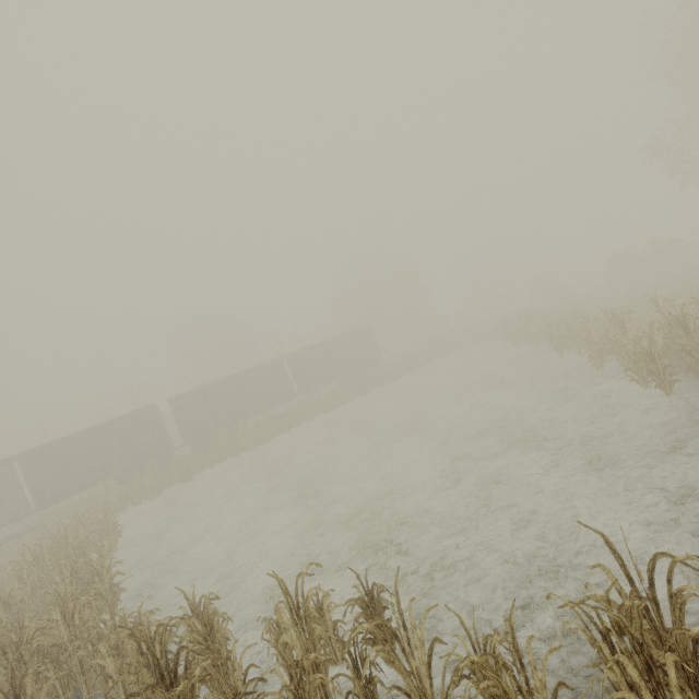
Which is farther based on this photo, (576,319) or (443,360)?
(443,360)

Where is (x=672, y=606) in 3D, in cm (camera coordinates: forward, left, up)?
(286, -264, -210)

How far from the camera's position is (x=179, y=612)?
8242 mm

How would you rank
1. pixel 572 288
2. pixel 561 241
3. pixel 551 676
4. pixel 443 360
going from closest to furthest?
1. pixel 551 676
2. pixel 443 360
3. pixel 572 288
4. pixel 561 241

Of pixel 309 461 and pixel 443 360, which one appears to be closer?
pixel 309 461

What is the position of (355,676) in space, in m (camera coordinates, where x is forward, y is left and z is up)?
(3.77, -0.06, -3.53)

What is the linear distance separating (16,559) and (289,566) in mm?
18432

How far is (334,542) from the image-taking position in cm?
893

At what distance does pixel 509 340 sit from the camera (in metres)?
25.8

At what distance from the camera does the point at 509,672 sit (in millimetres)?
2031

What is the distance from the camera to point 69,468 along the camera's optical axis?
22.9 m

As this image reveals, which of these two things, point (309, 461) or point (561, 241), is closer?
point (309, 461)

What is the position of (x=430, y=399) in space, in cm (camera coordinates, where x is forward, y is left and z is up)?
(1992, -464, -283)

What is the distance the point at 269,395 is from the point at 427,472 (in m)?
20.3

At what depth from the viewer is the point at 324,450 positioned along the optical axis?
61.2ft

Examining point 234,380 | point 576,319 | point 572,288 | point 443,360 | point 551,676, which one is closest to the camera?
point 551,676

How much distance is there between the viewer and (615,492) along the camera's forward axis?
21.3 feet

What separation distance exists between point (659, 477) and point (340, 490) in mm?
8888

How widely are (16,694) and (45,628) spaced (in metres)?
2.16

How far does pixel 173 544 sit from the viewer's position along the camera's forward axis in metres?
13.2

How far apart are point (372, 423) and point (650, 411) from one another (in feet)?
43.5

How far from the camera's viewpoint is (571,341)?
15586 mm
